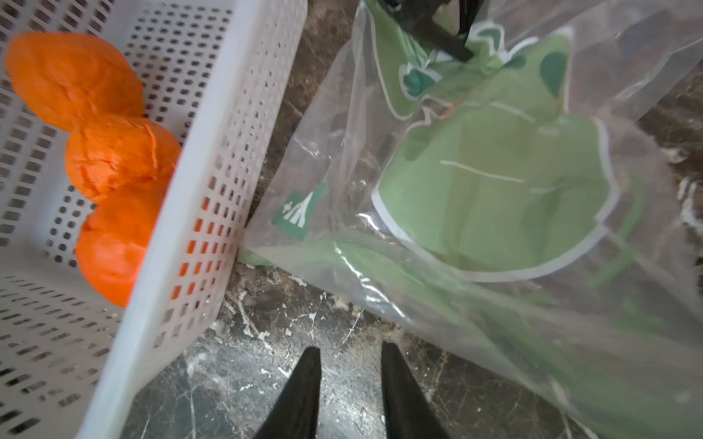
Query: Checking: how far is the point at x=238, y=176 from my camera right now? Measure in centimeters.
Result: I'd estimate 16.7 cm.
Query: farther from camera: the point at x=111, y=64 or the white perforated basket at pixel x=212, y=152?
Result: the point at x=111, y=64
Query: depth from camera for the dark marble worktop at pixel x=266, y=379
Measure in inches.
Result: Its depth is about 7.0 in.
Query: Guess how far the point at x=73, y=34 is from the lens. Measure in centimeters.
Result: The point at x=73, y=34 sits about 18.6 cm away.
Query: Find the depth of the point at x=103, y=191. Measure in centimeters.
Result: Roughly 15.6 cm from the viewpoint.
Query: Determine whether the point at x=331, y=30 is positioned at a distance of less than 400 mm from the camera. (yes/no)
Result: yes
